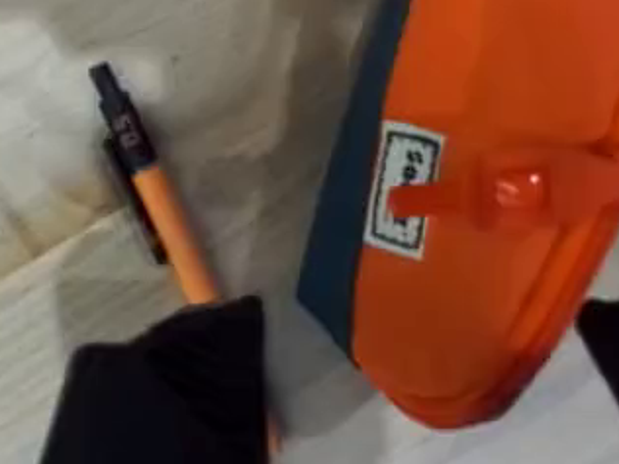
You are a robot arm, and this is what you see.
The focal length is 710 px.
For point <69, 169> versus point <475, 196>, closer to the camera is point <475, 196>.
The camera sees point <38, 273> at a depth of 0.22 metres.
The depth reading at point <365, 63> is 0.23 metres.
